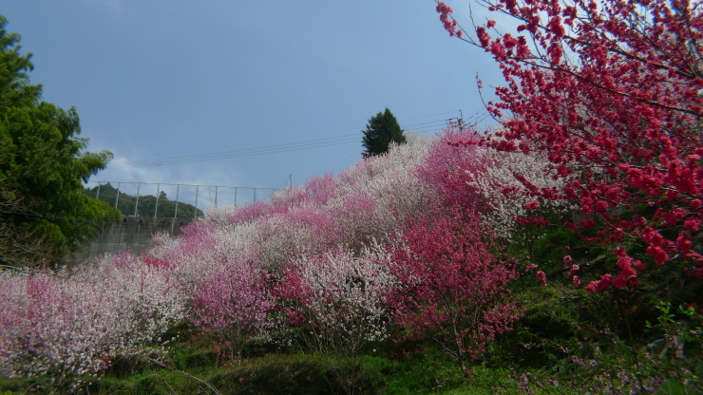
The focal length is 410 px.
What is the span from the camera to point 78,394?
10344 mm

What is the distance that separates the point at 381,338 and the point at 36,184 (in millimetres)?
15568

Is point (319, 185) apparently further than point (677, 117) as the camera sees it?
Yes

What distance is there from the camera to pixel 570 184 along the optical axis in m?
4.20

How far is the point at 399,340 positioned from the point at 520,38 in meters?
7.67

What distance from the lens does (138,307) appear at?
13359 mm

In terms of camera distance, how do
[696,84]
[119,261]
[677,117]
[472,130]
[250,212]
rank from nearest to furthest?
1. [696,84]
2. [677,117]
3. [472,130]
4. [119,261]
5. [250,212]

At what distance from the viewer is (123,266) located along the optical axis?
21422 millimetres

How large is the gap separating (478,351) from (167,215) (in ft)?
79.8

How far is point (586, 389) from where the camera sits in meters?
3.72

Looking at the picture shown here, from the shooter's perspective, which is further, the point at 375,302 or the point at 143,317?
the point at 143,317

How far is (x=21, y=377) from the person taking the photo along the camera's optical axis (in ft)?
32.6

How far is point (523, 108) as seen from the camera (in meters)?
4.88

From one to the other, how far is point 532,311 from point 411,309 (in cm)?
304

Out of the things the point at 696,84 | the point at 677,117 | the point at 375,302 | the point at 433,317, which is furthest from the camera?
the point at 375,302

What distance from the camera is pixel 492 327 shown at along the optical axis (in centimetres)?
858

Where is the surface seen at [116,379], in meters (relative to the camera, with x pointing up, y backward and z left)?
(-5.11, -11.46, 6.61)

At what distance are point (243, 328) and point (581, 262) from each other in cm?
960

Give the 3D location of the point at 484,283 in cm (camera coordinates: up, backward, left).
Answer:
(-180, -852, -279)

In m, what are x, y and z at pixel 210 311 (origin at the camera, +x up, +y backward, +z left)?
(-3.65, -13.00, 4.50)

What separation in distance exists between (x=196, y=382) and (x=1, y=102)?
324 inches

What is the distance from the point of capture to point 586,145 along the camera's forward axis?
12.2 feet

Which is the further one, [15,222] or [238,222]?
[238,222]
